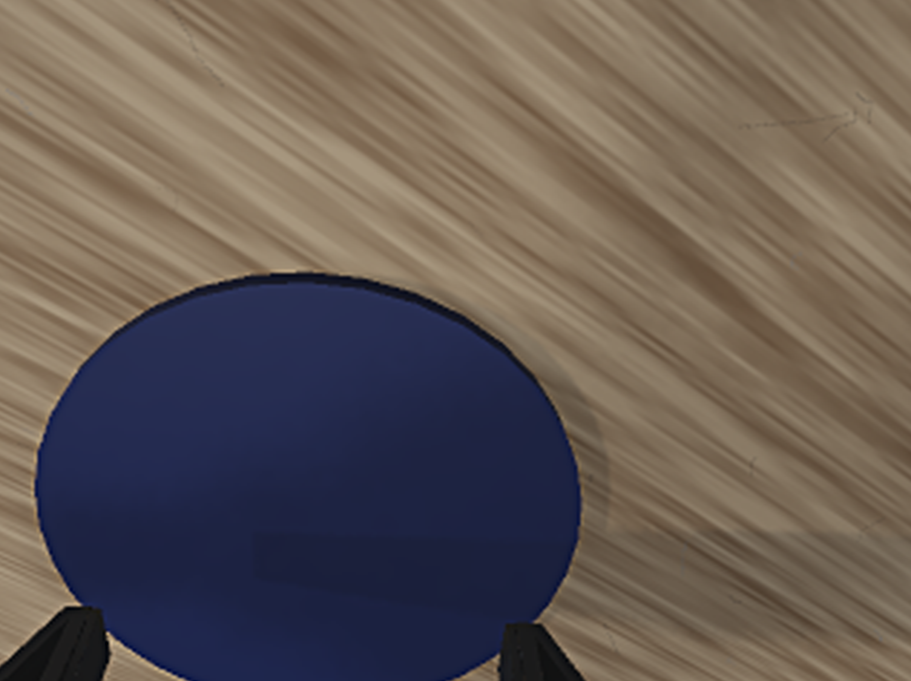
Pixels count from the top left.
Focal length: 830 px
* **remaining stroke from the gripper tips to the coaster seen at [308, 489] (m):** 0.02
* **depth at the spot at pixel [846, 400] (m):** 0.13
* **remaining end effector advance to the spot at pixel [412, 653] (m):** 0.02
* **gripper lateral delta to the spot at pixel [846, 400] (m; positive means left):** -0.09
